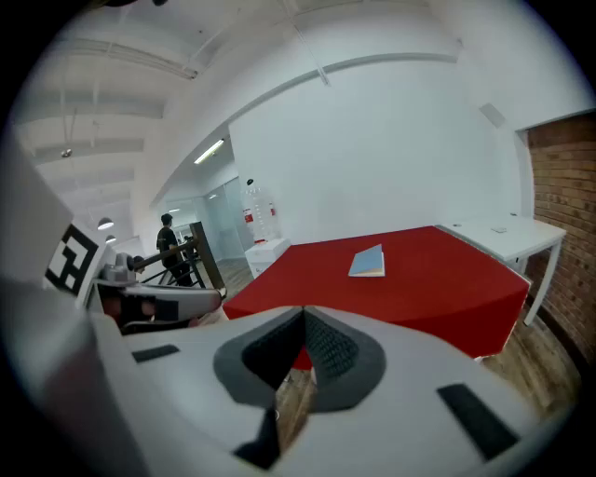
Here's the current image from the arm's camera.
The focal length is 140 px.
the notebook at (x=369, y=262) z-depth:
23 inches
depth of the point at (x=277, y=204):
48 inches
the point at (x=374, y=145) distance from viewpoint:
32 inches
the point at (x=352, y=233) z distance from camera:
42 inches
the point at (x=298, y=132) distance from lens:
38 inches
the point at (x=395, y=127) observed depth:
28 inches
depth at the point at (x=363, y=255):
26 inches
the point at (x=421, y=202) camera distance:
32 inches
